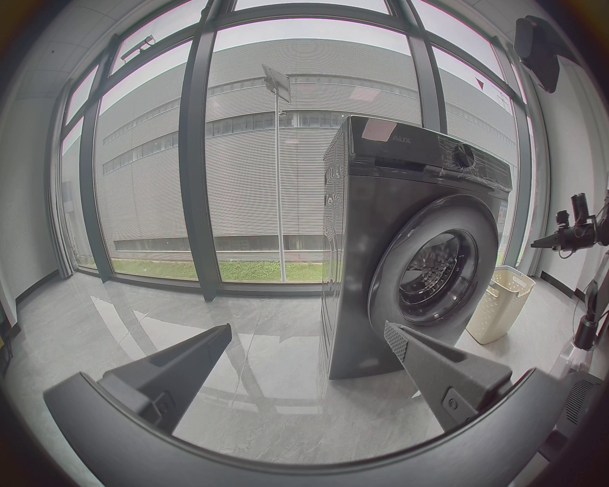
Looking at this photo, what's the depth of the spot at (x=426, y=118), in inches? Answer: about 29.2 in
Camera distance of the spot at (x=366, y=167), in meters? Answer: about 0.290 m
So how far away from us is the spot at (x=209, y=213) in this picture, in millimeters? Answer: about 981 mm
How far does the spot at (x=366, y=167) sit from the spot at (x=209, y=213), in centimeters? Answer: about 100.9 cm
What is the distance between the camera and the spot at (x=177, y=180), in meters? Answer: about 0.913 m
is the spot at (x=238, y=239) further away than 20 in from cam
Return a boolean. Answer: true
